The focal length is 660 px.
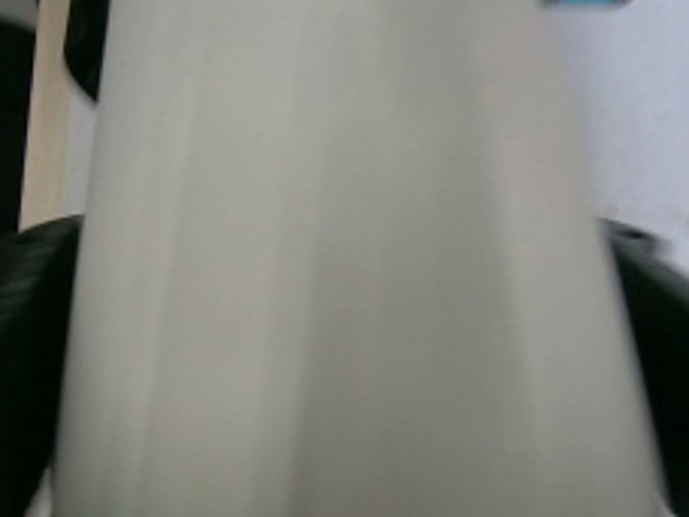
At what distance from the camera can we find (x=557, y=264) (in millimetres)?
85

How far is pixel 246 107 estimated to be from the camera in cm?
7.9

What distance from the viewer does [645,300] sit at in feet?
0.307

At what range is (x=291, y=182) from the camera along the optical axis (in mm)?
78

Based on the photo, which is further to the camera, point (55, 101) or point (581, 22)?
point (581, 22)

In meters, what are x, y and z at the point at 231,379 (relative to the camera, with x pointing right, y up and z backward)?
(-0.013, -0.013, -0.072)

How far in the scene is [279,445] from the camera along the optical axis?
0.070 metres

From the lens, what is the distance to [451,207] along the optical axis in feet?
0.267

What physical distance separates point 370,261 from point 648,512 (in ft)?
0.138

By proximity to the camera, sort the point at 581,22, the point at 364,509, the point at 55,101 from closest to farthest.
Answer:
the point at 364,509
the point at 55,101
the point at 581,22

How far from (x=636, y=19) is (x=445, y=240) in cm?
18.7

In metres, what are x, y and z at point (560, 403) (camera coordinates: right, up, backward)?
(0.025, -0.017, -0.078)

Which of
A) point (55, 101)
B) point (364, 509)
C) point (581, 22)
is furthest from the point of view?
point (581, 22)

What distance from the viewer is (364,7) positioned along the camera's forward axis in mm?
86

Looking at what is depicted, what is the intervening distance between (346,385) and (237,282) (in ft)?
0.055

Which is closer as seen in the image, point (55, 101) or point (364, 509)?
point (364, 509)

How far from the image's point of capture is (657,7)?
0.232 metres

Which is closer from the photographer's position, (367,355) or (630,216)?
(367,355)

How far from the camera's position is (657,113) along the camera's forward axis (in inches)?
8.71

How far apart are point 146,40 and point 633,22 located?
0.194 m

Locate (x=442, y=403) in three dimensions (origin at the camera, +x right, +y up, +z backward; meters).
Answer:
(0.011, -0.016, -0.075)

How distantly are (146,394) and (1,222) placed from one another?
0.993 ft
